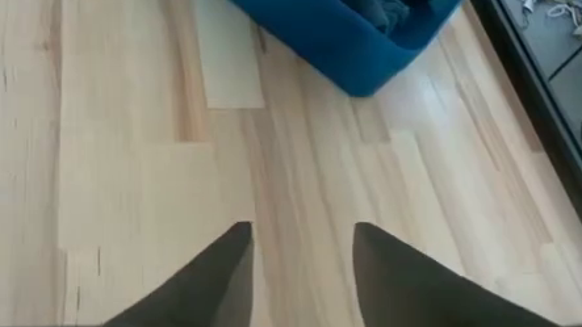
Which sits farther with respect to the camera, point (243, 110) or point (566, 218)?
point (566, 218)

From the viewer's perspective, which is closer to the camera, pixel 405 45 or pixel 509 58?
pixel 405 45

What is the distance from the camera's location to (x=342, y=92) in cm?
33.8

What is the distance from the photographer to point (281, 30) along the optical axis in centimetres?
32.5

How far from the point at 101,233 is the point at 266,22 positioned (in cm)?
19.6

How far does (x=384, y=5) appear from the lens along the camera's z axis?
311 millimetres

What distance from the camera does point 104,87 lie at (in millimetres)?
272

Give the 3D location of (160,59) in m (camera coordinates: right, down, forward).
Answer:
(-0.092, -0.073, 0.296)

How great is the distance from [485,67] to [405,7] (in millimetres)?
125

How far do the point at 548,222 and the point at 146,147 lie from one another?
0.311m

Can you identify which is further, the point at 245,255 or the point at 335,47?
the point at 335,47

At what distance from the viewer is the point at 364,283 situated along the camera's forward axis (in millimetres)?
97

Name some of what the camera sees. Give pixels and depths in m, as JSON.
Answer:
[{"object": "blue bin", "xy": [310, 8], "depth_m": 0.294}]

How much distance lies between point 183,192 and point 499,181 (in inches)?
9.84

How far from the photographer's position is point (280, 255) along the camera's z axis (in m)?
0.260

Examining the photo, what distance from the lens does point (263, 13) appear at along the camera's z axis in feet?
1.055

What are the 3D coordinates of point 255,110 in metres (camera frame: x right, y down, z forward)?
(-0.026, -0.037, 0.303)

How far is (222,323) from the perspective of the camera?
6.3cm
